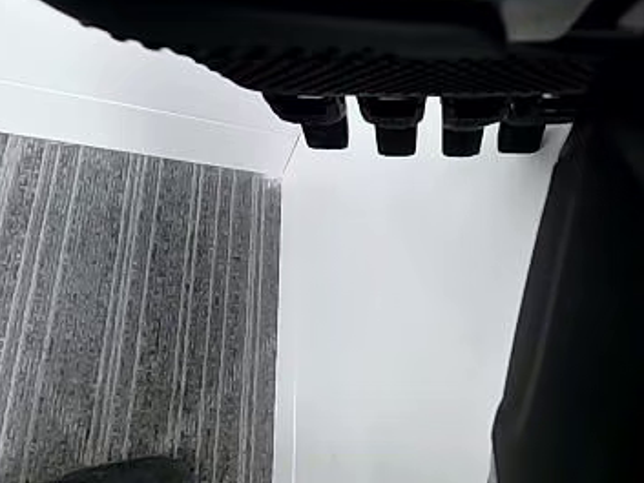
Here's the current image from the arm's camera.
**Question:** How much distance separates the camera from the spot at pixel x=161, y=474?
**Answer:** 22.0 in.

**Question:** From the camera, how far is the spot at pixel x=126, y=469?
**Answer:** 21.8 in.

**Question:** Camera distance of the spot at pixel x=101, y=170?
**Answer:** 26.0 in.

